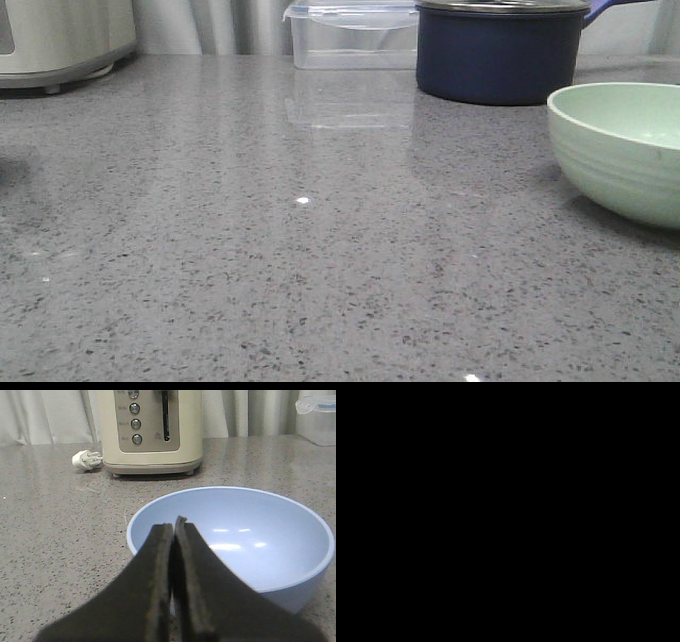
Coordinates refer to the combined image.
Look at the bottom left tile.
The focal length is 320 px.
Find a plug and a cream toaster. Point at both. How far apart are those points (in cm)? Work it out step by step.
Plug: pixel (86, 461), depth ≈ 49.6 cm
Cream toaster: pixel (149, 406), depth ≈ 41.7 cm
Offset in the image plane ≈ 12.4 cm
Depth offset = 49.6 - 41.7 = 7.9 cm
Distance = sqrt(offset in the image plane^2 + depth offset^2) = sqrt(12.4^2 + 7.9^2) = 14.7 cm
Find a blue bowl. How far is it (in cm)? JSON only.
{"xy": [244, 537], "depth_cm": 27.2}
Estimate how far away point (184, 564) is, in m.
0.089
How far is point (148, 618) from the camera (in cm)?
6.2
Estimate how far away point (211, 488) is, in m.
0.279
